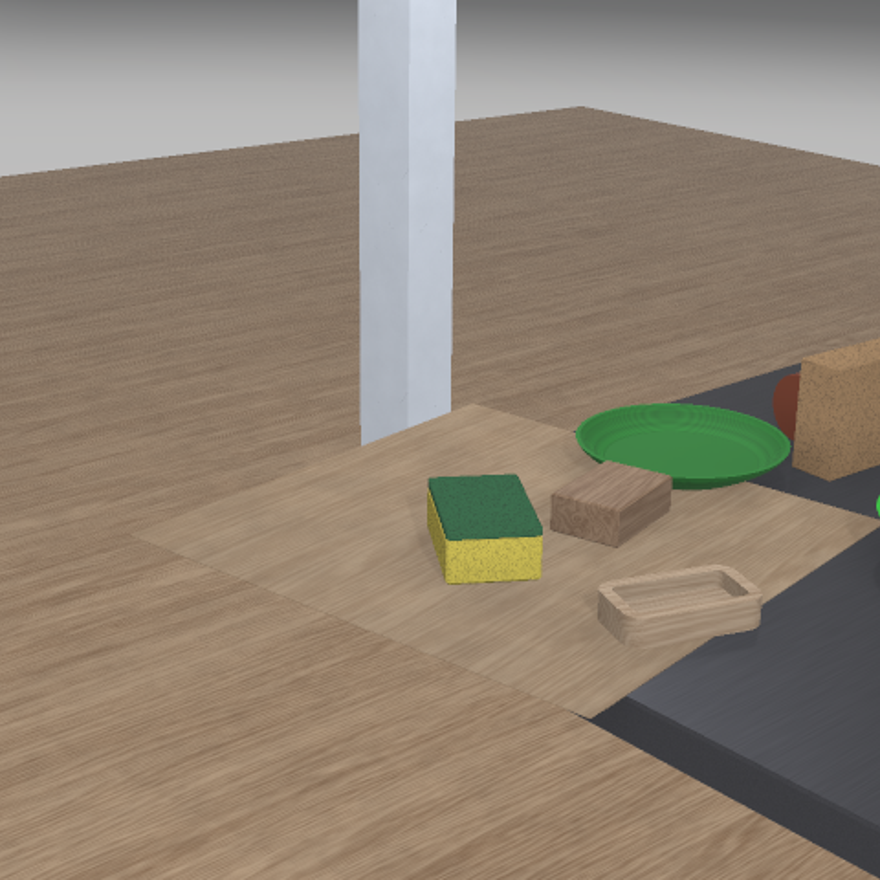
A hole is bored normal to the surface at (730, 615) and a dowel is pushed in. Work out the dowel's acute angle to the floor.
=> 1 deg.
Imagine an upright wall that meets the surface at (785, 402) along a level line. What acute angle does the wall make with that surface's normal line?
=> 90 deg.
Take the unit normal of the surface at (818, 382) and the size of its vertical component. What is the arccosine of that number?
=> 90 deg.
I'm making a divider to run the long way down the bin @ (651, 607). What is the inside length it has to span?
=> 0.08 meters.
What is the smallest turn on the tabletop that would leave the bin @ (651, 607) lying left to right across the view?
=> 20 deg.
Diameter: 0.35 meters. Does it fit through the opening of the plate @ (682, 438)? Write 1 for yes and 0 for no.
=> 0
